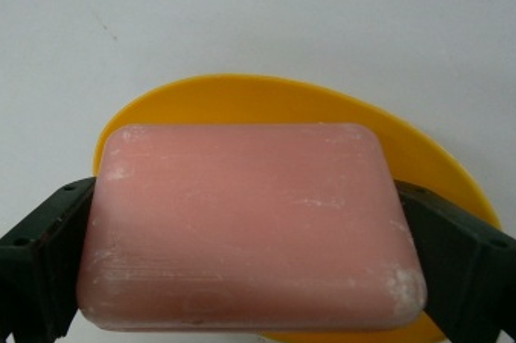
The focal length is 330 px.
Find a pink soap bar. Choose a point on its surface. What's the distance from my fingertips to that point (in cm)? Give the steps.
Where the fingertips would meet: at (237, 208), depth ≈ 11.2 cm
Pink soap bar: at (249, 238), depth ≈ 7.0 cm
Ahead = object depth − fingertip depth = 7.0 − 11.2 = -4.2 cm
Right of the fingertips ≈ -0.1 cm
Down from the fingertips ≈ 0.3 cm
Total distance = √(ahead² + right² + down²) = √((-4.2)² + (-0.1)² + 0.3²) = 4.2 cm
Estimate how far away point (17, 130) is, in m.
0.22
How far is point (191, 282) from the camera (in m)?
0.07
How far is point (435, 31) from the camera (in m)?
0.15
